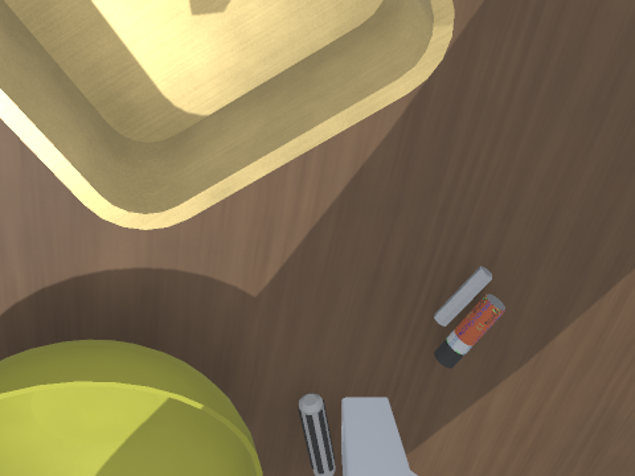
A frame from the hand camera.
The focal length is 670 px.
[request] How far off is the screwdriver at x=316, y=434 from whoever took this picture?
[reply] ~416 millimeters
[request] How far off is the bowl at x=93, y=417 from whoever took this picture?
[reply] ~386 millimeters
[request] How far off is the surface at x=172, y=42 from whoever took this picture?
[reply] ~270 millimeters
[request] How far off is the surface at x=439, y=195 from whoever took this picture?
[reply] ~344 millimeters
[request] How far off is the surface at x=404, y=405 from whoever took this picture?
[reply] ~440 millimeters
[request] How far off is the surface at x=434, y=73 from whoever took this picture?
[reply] ~303 millimeters
